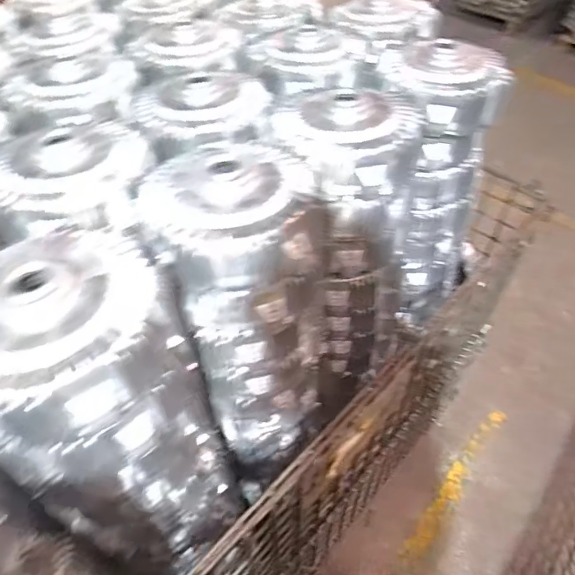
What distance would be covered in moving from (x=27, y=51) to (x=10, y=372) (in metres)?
0.628

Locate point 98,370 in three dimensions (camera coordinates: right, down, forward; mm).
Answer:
(-138, 61, 348)

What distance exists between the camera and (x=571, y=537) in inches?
49.72

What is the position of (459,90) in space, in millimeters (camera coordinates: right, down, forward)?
(229, -262, 631)

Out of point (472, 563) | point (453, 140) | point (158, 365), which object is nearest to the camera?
point (158, 365)

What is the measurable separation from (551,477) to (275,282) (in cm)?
130.5

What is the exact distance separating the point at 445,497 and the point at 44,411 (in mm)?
1301

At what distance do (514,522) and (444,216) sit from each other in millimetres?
1009

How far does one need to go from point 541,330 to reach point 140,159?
1583mm

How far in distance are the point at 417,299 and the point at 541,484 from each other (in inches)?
33.42

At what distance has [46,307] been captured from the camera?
14.36 inches

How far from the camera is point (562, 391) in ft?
5.187

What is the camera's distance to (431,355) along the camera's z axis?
1.194 metres

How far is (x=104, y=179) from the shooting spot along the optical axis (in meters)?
0.509

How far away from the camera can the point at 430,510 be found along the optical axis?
1.330 meters

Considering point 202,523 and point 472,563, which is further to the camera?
point 472,563

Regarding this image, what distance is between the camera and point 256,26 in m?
0.814

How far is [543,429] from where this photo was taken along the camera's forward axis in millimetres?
1512

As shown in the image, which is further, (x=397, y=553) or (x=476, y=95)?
(x=397, y=553)

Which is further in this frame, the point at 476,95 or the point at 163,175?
the point at 476,95

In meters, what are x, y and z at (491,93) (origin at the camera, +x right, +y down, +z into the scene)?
(0.273, -0.261, 0.638)

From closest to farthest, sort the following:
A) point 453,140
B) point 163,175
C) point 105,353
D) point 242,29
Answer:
point 105,353 < point 163,175 < point 453,140 < point 242,29

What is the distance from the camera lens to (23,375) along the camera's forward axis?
34.2 centimetres
